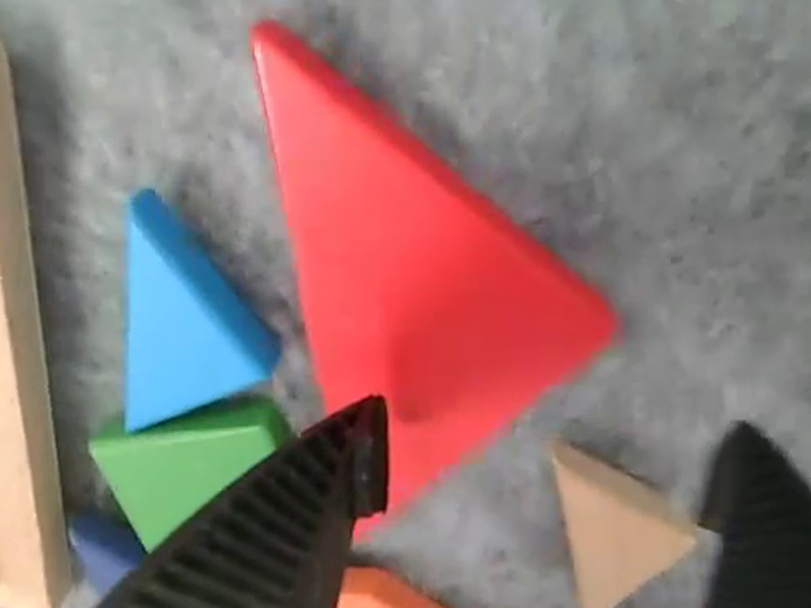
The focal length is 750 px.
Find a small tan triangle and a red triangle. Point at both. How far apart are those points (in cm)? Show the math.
Small tan triangle: at (618, 541), depth ≈ 13.9 cm
Red triangle: at (402, 308), depth ≈ 11.8 cm
Difference across the image ≈ 5.9 cm
Depth difference = 13.9 - 11.8 = 2.1 cm
Total distance = √(difference across the image² + depth difference²) = √(5.9² + 2.1²) = 6.3 cm
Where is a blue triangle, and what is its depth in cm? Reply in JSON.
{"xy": [177, 324], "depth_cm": 12.0}
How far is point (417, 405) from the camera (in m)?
0.128
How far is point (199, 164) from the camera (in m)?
0.115
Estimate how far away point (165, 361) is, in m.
0.125
